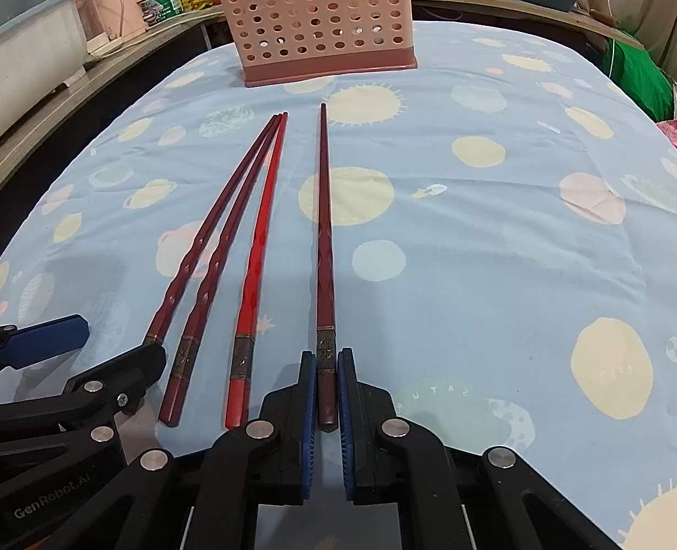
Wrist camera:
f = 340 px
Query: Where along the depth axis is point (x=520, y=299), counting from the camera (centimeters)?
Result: 13 cm
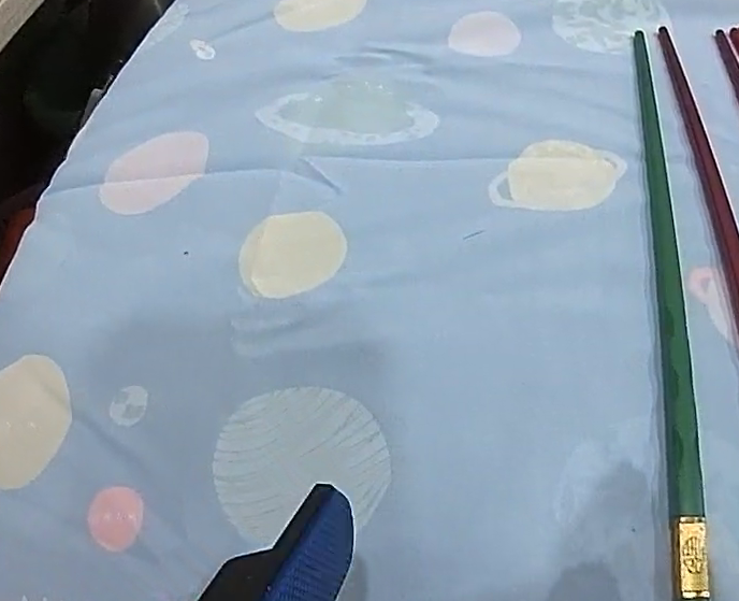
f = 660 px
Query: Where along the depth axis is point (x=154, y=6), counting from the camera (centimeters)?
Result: 59 cm
